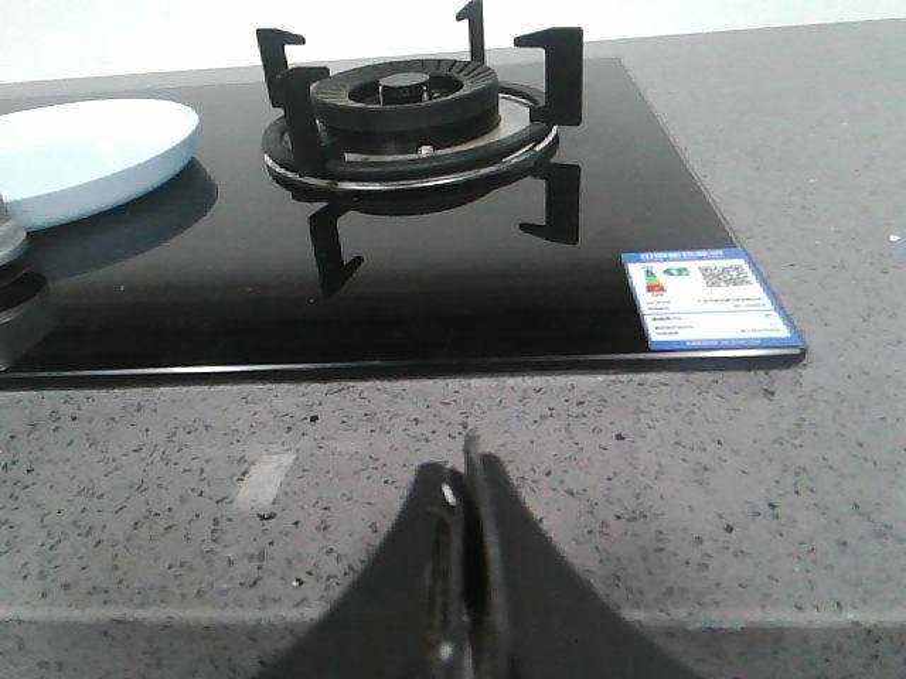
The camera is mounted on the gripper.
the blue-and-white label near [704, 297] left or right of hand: right
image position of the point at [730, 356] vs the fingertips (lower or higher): higher
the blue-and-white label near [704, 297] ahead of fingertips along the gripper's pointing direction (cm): 13.6
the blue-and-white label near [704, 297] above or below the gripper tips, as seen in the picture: above
